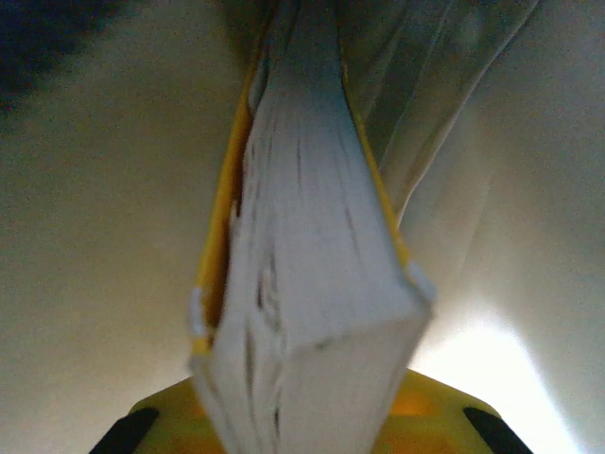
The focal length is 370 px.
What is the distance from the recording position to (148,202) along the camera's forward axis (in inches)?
5.66

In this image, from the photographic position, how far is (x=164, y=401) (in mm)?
65

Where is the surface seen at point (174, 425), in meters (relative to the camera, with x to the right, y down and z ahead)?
(-0.021, 0.031, 0.059)

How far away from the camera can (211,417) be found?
2.38 inches

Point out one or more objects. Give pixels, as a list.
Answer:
- thick yellow-covered book [312, 284]

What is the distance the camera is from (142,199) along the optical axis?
143 mm

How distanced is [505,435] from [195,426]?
48 millimetres

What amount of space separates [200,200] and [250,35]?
0.204 feet

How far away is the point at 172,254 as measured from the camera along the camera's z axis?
0.149 meters

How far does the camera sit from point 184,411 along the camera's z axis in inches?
2.45

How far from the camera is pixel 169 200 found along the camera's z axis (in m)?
0.144

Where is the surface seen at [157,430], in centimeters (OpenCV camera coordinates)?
(-2.3, 3.1, 5.7)

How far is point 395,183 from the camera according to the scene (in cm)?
13.9
